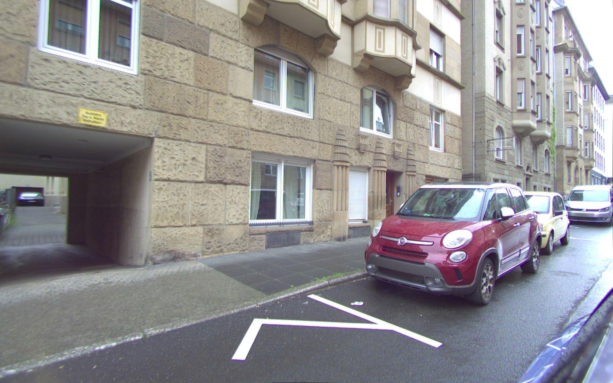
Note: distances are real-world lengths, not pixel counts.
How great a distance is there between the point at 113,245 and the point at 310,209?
17.3 feet

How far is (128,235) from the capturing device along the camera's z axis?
7.11 m

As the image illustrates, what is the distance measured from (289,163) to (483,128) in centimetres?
1327

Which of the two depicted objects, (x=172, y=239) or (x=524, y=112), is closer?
(x=172, y=239)

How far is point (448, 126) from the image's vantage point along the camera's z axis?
13.7 m

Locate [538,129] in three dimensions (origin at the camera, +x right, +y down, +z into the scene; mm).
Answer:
(16263, -3883, 21839)

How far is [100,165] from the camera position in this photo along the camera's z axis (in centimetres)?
1034

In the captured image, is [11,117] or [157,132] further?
[157,132]

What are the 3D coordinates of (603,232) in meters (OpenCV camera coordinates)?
(10.92, 1.55, 11.47)

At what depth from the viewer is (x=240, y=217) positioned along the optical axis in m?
7.01

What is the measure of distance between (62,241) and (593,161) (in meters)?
49.8

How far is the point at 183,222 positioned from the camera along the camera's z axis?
6183 mm

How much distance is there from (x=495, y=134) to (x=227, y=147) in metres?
16.1

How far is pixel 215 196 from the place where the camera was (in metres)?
6.64

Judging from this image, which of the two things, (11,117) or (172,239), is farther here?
(172,239)

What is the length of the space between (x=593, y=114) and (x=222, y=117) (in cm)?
4726

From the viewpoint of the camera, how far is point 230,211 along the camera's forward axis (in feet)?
22.5

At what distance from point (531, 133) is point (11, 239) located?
28.3m

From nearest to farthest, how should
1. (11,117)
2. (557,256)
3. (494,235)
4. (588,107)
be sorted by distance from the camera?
(494,235) < (11,117) < (557,256) < (588,107)

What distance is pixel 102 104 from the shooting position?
5315 mm

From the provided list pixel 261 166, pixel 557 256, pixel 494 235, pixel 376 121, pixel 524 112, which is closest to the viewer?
pixel 494 235

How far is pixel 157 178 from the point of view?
19.3ft

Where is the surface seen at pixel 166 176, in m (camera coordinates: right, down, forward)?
(-2.56, -0.21, 5.97)
